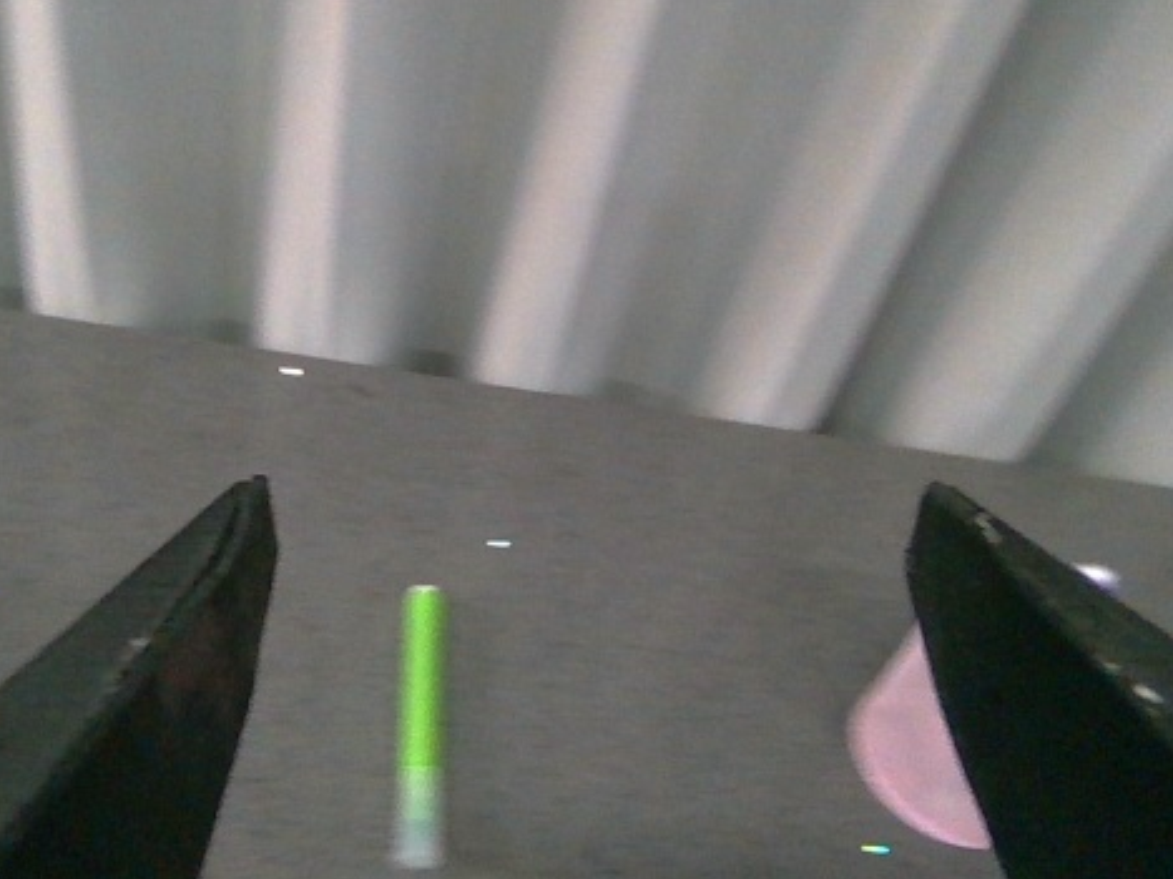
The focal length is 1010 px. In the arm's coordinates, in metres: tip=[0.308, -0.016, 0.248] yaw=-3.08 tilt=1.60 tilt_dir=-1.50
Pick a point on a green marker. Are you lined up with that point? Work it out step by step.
Green marker: pixel (420, 772)
Spot straight below the gripper: below the image
Offset right in the image ≈ 0.034 m
Offset up in the image ≈ 0.201 m
Image right, in the arm's axes = (cos(yaw), sin(yaw)) = (cos(-3.08), sin(-3.08)) = (-0.998, -0.062)
Image up, in the arm's axes = (-sin(yaw), cos(yaw)) = (0.062, -0.998)
Move = offset right × image right + offset up × image up = 0.034 × (-0.998, -0.062) + 0.201 × (0.062, -0.998) = (-0.021, -0.203) m
Goal = tip + move = (0.308, -0.016) + (-0.021, -0.203) = (0.287, -0.219) m
Length of the move = √((-0.021)² + (-0.203)²) = 0.204 m
Lined up (within 0.02 m)? 0.204 ≥ 0.02, so no
